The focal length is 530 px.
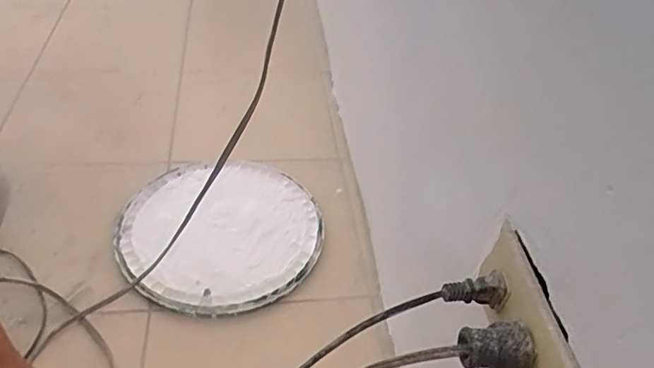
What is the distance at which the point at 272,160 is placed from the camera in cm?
107.3

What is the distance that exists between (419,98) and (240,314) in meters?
0.434

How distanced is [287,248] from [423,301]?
18.44 inches

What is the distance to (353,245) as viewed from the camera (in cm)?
89.1

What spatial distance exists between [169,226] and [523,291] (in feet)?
1.913

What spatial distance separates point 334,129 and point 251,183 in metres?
0.253

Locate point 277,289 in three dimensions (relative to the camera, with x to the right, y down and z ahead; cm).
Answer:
(-6.9, 14.6, 73.9)

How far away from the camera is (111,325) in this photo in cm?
70.6

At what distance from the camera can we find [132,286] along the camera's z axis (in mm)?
727

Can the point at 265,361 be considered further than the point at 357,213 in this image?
No

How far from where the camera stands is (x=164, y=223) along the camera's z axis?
80.6cm

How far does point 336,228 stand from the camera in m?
0.936

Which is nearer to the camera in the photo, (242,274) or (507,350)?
(507,350)

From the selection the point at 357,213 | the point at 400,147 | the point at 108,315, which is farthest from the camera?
the point at 400,147

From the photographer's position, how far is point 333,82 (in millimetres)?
1261

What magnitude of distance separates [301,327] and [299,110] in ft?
1.857

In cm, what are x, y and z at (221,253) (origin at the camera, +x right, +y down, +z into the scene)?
(-16.1, 10.6, 80.8)

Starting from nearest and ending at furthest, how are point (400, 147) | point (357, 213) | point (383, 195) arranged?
point (357, 213), point (400, 147), point (383, 195)

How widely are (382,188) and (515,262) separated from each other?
790 millimetres

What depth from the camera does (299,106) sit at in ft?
3.850

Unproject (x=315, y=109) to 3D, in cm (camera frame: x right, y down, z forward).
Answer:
(-2.5, -16.3, 115.8)

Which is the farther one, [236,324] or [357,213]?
[357,213]

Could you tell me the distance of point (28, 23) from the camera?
137.5 centimetres
